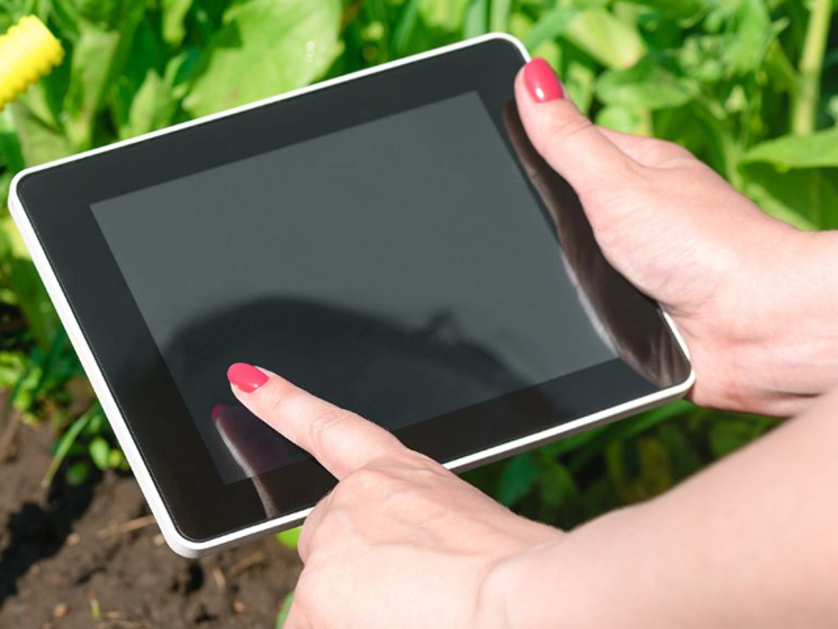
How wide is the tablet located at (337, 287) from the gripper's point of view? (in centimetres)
That'd be about 13.5 cm.
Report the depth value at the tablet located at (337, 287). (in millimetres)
Its depth is about 651 mm.
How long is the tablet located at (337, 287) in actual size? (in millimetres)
It measures roughly 202 mm.
